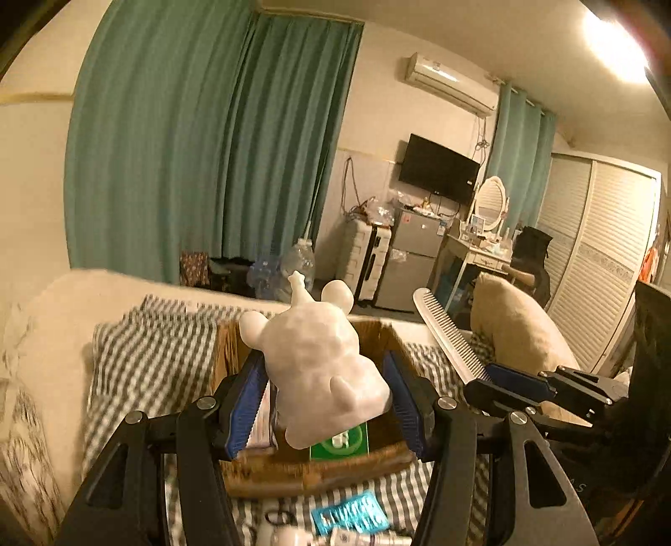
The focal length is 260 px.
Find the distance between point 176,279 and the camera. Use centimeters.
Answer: Approx. 146.9cm
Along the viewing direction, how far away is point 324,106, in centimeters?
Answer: Approx. 175.1cm
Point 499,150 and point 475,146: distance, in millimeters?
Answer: Approx. 254mm
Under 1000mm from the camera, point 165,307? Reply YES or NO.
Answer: YES
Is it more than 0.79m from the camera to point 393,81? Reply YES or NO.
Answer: YES
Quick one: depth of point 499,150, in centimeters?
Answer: Approx. 177.6cm
